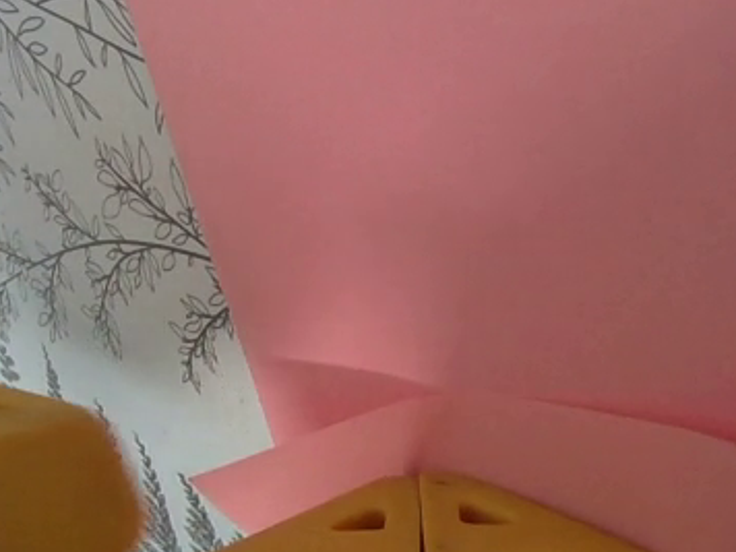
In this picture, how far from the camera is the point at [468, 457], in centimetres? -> Approximately 8.8 cm.
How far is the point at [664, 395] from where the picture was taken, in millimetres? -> Approximately 67 mm.
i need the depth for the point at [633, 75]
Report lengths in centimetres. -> Approximately 5.9 cm.
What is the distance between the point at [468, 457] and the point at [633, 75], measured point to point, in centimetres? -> Approximately 4.6 cm.
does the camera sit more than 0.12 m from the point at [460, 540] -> Nope.
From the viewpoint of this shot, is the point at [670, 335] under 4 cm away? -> Nope.
